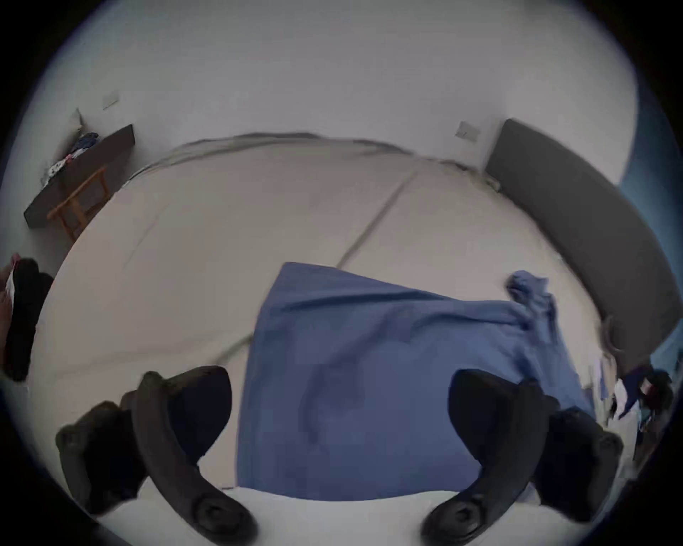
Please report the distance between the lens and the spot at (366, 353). Its depth is about 0.200 metres.
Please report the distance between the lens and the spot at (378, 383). Its depth is about 0.182 metres.
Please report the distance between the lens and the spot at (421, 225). Its depth is about 0.428 metres.
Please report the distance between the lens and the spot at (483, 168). Its depth is about 1.060 metres.
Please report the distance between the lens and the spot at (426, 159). Its depth is about 0.960 metres.
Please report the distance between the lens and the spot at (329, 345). Its depth is about 0.198 metres.
